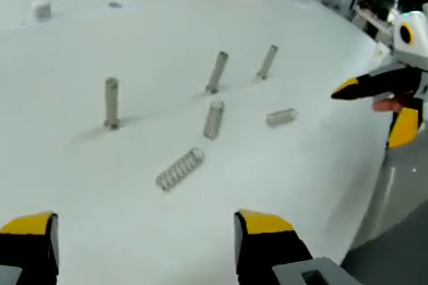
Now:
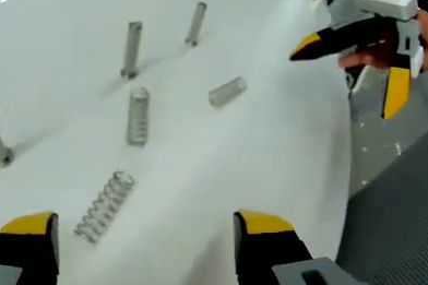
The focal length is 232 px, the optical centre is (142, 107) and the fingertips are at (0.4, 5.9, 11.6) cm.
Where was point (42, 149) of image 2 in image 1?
[142, 125]
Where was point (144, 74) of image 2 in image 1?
[223, 92]
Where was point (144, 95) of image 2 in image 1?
[221, 106]
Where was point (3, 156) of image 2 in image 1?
[113, 123]
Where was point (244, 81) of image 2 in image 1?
[296, 112]
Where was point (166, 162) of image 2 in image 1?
[227, 153]
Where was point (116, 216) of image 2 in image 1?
[184, 178]
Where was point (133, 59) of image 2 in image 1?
[217, 80]
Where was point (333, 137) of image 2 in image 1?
[358, 168]
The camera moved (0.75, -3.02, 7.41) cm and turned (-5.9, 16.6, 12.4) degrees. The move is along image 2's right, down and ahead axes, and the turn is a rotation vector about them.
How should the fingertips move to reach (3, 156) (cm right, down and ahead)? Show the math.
Match in image 1: (113, 123)
Lens distortion: too large to triangulate
Depth ≈ 14.2 cm
Right of the camera ≈ -9.9 cm
Down from the camera ≈ 3.5 cm
From the fingertips = (right, down, depth) - fingertips = (-9.9, 3.5, 14.2) - (0.4, 5.9, 11.6) = (-10.3, -2.4, 2.6) cm
Between the fingers? no
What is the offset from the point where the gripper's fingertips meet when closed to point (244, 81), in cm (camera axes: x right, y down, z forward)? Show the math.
Match in image 1: (296, 112)
Lens distortion: too large to triangulate
Depth ≈ 23.7 cm
Right of the camera ≈ 11.1 cm
Down from the camera ≈ -2.8 cm
From the fingertips = (right, down, depth) - fingertips = (11.1, -2.8, 23.7) - (0.4, 5.9, 11.6) = (10.7, -8.7, 12.1) cm
Between the fingers? no
